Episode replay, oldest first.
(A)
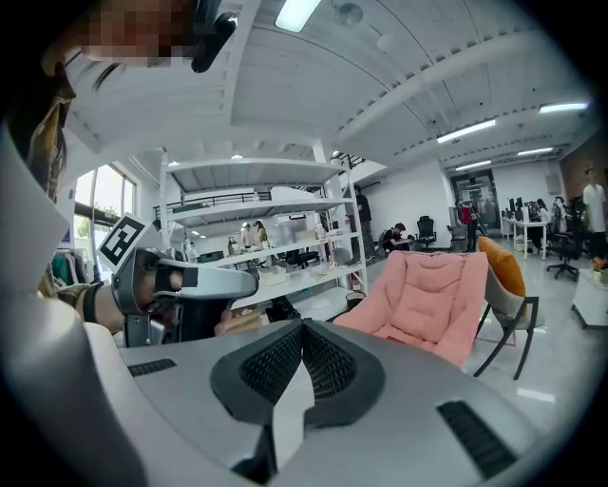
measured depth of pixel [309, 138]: 80.2 in
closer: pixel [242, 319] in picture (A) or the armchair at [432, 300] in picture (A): The armchair at [432, 300] in picture (A)
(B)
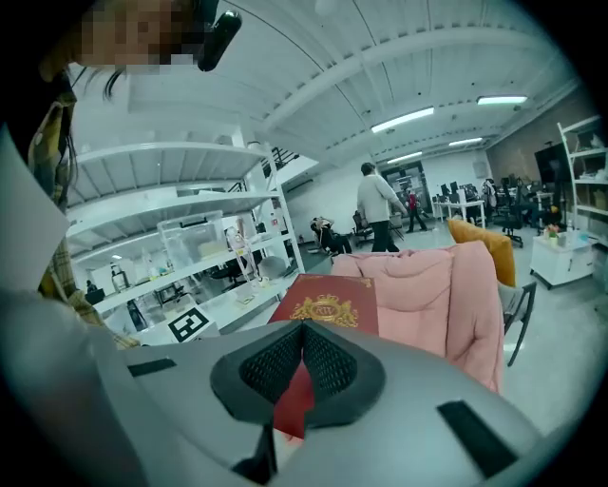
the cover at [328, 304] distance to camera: 9.3 in
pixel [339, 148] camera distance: 126.4 in
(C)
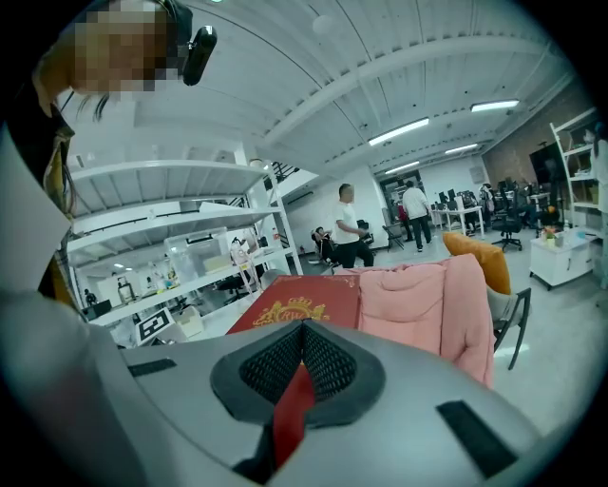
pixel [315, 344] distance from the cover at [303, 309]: 4.5 in
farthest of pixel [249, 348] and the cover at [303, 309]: The cover at [303, 309]
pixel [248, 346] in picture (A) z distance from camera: 2.8 in
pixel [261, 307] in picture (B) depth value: 66.6 in
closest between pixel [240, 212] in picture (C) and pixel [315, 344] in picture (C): Pixel [315, 344] in picture (C)
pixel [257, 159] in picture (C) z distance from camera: 52.6 in
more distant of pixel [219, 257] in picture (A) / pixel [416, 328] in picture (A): Pixel [219, 257] in picture (A)
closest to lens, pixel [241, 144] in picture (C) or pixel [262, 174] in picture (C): Pixel [262, 174] in picture (C)
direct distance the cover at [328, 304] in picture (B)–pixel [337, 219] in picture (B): 187.6 in
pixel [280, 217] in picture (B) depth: 56.6 in
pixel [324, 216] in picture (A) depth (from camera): 87.7 in
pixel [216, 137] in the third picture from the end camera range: 59.4 in
